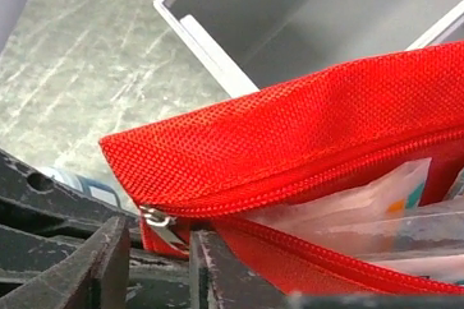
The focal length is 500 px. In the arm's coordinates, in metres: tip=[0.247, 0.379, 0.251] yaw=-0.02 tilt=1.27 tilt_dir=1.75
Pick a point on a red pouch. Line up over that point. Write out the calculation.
Red pouch: at (320, 134)
Spot straight below the gripper: (365, 291)
Offset right in the image ~ 0.047 m, after correcting for the viewing angle (in raw pixels, the point is left of the landing spot)
Offset up in the image ~ 0.020 m
Image right, in the arm's axes = (cos(yaw), sin(yaw)) = (cos(-0.02), sin(-0.02)) = (1.000, -0.020)
Image up, in the arm's axes = (-sin(yaw), cos(yaw)) = (0.020, 1.000)
Move = offset right * image right + offset up * image up = 0.047 * (1.000, -0.020) + 0.020 * (0.020, 1.000) = (0.047, 0.019) m
Goal = tip + move = (0.247, 0.379) + (0.047, 0.019) = (0.294, 0.398) m
Distance to move = sqrt(0.047**2 + 0.019**2) = 0.051 m
Lined up before the move (within 0.02 m)? 0.051 >= 0.02, so no
